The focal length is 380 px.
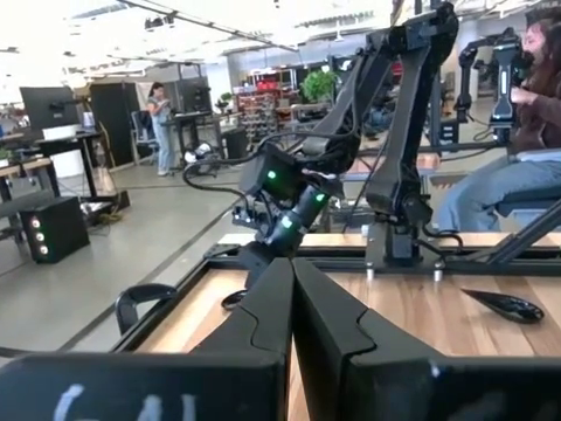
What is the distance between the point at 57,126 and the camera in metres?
3.801

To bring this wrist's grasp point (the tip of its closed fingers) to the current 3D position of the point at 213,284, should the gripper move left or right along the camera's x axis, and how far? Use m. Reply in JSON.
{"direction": "left", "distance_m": 0.130}

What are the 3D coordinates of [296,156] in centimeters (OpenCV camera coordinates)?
(2.1, -7.7, 53.9)

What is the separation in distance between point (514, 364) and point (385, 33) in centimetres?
59.5

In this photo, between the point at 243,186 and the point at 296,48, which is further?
the point at 296,48

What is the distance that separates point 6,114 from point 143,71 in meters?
1.760

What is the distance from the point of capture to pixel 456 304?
558 mm

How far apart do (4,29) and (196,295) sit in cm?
539.3

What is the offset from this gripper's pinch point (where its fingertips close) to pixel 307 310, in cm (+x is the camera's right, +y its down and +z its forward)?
(0.1, 0.2, -2.7)

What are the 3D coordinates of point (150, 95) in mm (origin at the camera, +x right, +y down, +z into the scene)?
(-1756, -1547, 5006)

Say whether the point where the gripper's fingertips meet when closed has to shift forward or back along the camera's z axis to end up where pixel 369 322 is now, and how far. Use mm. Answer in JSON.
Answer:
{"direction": "back", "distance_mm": 40}

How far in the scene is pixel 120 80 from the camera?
16.506 ft

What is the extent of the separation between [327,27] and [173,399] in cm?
553.8

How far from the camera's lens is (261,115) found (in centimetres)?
514.0

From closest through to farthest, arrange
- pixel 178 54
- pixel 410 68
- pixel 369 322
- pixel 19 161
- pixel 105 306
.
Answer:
1. pixel 369 322
2. pixel 410 68
3. pixel 105 306
4. pixel 19 161
5. pixel 178 54

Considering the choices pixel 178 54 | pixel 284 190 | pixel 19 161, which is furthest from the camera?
pixel 178 54

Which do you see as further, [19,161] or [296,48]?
[296,48]

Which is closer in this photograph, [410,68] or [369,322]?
[369,322]

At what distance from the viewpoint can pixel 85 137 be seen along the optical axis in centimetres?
412.4

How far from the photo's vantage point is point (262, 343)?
0.060 metres

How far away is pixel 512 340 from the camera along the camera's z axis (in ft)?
1.549

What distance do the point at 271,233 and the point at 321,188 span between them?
0.097m

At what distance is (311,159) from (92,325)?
2233 mm

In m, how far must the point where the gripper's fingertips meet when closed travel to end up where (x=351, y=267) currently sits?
0.598

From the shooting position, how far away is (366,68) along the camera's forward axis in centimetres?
55.1

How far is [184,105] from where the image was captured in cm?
515.3

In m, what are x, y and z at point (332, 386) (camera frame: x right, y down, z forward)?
(0.009, 0.032, 0.068)
